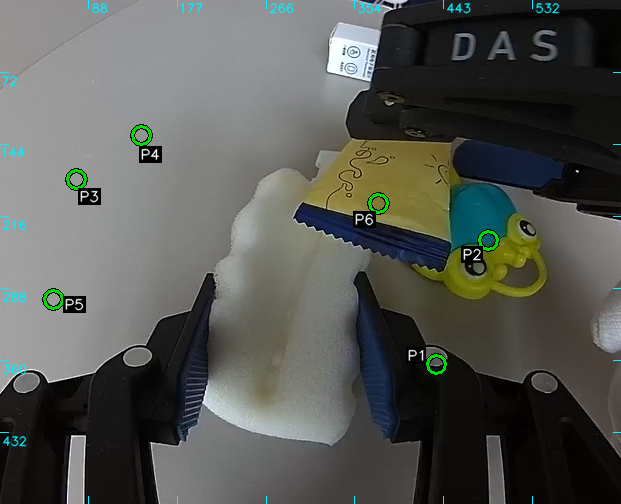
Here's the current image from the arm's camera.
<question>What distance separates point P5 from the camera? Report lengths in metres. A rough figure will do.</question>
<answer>about 0.13 meters</answer>
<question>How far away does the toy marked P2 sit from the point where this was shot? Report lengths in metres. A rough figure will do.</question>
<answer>about 0.13 meters</answer>
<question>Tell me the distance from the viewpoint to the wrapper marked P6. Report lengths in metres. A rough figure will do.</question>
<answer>about 0.11 meters</answer>
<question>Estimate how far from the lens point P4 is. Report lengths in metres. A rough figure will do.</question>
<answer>about 0.18 meters</answer>
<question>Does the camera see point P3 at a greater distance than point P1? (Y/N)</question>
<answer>Y</answer>
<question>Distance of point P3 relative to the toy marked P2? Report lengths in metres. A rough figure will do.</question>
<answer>about 0.19 meters</answer>
